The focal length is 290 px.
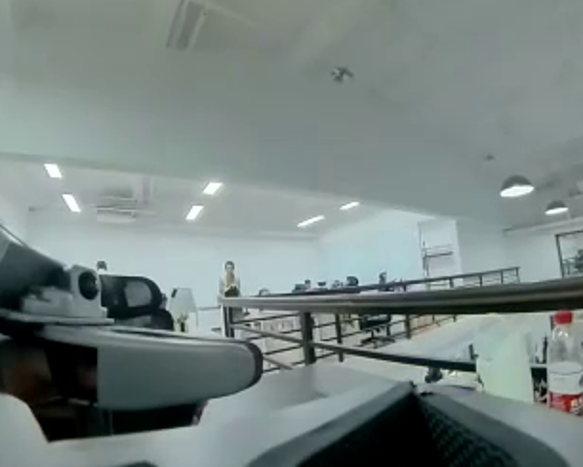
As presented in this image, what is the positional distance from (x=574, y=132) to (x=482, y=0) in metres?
3.054

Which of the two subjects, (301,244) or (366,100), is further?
(301,244)

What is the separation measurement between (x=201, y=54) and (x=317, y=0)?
4.191 feet

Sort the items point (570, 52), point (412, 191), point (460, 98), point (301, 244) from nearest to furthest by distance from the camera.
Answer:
point (570, 52)
point (460, 98)
point (412, 191)
point (301, 244)

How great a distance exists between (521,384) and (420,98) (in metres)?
3.866

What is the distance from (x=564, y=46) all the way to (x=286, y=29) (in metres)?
3.040

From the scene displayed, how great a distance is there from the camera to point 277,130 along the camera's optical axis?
3288 mm

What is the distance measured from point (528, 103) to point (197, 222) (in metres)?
7.096

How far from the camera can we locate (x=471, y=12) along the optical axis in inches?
79.34

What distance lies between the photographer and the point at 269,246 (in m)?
7.169

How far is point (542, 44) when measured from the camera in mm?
1997

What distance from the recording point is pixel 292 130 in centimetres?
333.4

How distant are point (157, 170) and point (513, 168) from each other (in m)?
5.494

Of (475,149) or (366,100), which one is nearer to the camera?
(366,100)

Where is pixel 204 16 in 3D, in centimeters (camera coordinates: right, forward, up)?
(-91.3, 239.3, 188.7)

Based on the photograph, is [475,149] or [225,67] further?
[475,149]

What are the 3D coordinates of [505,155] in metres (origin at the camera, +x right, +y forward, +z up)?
(3.587, 3.960, 1.449)

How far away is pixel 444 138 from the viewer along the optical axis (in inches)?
157.12

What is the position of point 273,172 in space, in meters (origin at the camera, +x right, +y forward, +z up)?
(-0.218, 3.394, 0.685)

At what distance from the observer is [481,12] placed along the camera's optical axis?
1977 mm

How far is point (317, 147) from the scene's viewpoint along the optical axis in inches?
136.34

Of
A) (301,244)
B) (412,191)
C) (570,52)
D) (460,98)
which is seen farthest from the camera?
(301,244)

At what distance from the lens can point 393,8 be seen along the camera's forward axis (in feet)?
7.293
